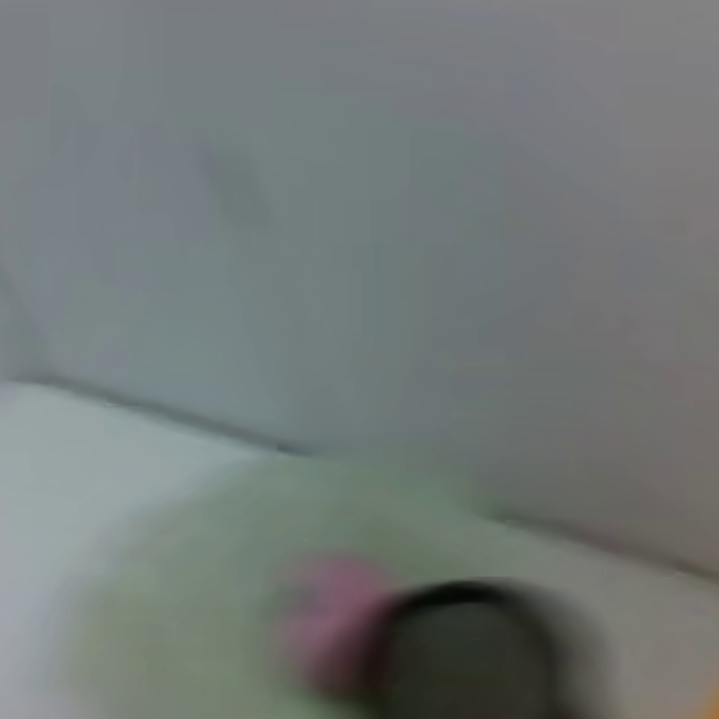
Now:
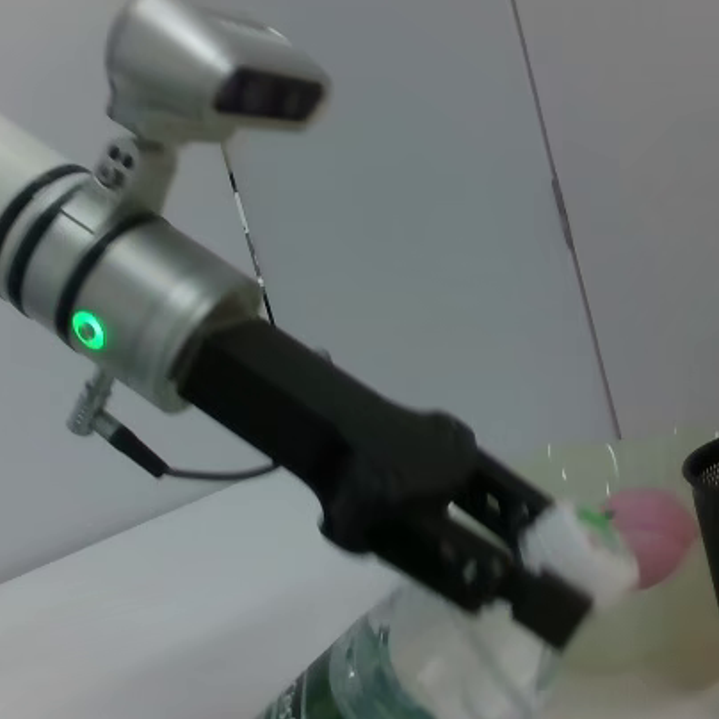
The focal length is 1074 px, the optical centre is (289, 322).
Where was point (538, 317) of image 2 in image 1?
[247, 292]
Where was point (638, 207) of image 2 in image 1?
[335, 204]
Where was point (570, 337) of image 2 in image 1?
[279, 318]
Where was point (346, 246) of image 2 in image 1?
[46, 180]
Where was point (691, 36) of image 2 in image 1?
[377, 33]
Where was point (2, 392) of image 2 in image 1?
out of view
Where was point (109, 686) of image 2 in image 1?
out of view
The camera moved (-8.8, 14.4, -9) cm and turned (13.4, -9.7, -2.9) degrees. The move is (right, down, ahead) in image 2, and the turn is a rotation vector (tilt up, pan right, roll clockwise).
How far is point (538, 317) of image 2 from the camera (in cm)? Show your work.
In image 1: (247, 292)
Lens distortion: small
Without the rotation = (247, 292) rotated by (-13.4, 9.7, 2.9) degrees = (427, 550)
Parallax in y = 550 − 317 = 233 px
Pixels from centre = 550 − 322 = 228 px
Depth = (focal length × move down − pixels from centre × move ahead) ÷ parallax = (1074 × 14.4 − 228 × (-9)) ÷ 233 = (15465.6 − (-2052)) ÷ 233 = 17517.6 ÷ 233 = 75.2 cm
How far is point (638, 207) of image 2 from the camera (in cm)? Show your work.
In image 1: (335, 204)
Lens distortion: small
Without the rotation = (335, 204) rotated by (-13.4, 9.7, 2.9) degrees = (521, 464)
Parallax in y = 464 − 207 = 257 px
Pixels from centre = 464 − 322 = 142 px
Depth = (focal length × move down − pixels from centre × move ahead) ÷ parallax = (1074 × 14.4 − 142 × (-9)) ÷ 257 = (15465.6 − (-1278)) ÷ 257 = 16743.6 ÷ 257 = 65.2 cm
